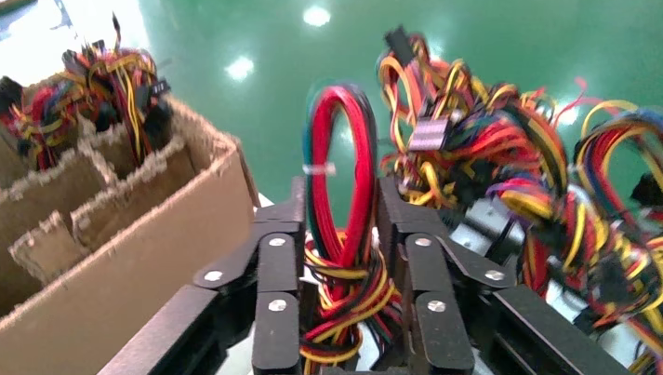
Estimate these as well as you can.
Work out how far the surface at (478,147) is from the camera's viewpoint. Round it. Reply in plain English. About 21cm from the camera.
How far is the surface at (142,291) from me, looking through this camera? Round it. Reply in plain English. The camera is 37cm from the surface at (142,291).
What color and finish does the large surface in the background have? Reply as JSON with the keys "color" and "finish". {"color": "green", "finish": "shiny"}
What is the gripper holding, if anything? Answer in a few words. A looped bundle of colored wires
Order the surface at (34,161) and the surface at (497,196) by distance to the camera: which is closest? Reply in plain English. The surface at (497,196) is closer to the camera.
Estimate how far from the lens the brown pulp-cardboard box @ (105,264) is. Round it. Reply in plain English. Maybe 32cm.
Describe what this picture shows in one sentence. A black gripper holds a bundle of colorful wires between a divided cardboard box on the left and a pile of similar wire bundles on the right, with a shiny green surface behind them.
